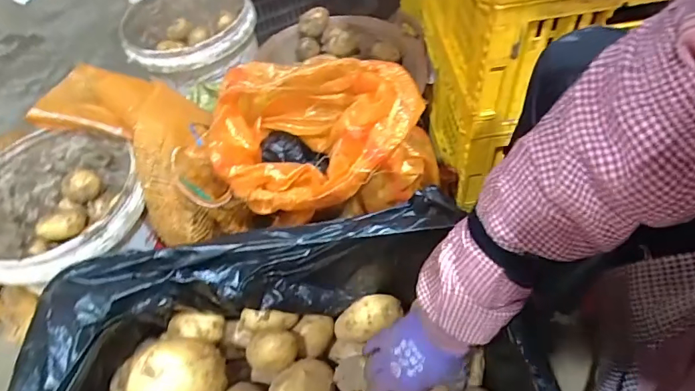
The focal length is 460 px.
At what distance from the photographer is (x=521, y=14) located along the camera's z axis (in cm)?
52.2

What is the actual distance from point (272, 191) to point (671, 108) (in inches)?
17.34

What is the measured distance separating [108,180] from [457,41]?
651 millimetres

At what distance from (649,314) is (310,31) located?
2.843 feet

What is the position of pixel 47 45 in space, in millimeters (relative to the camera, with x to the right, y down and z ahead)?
(-917, -460, 1390)

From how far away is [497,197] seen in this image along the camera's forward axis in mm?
351

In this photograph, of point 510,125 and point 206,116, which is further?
point 206,116

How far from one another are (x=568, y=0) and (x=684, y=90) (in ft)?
1.137

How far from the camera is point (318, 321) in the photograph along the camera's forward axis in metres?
0.626

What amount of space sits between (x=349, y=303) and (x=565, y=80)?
0.382 m

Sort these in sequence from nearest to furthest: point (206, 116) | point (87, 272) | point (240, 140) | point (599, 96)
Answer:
point (599, 96)
point (87, 272)
point (240, 140)
point (206, 116)

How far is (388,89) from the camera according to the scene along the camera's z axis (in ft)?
1.714

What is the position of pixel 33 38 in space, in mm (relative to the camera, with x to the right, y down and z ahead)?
(-961, -480, 1391)

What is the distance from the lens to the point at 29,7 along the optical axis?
1648mm

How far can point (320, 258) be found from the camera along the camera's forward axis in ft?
1.789

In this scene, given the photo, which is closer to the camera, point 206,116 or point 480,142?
point 480,142

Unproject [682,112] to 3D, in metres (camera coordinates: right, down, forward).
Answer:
(0.166, -0.041, 0.229)

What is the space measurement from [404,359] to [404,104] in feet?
0.923

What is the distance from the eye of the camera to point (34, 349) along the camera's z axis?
483 mm

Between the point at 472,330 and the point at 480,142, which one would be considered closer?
the point at 472,330

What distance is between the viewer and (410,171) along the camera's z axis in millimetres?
574

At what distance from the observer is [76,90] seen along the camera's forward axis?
75.6 centimetres

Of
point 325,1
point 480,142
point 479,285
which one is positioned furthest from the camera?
point 325,1
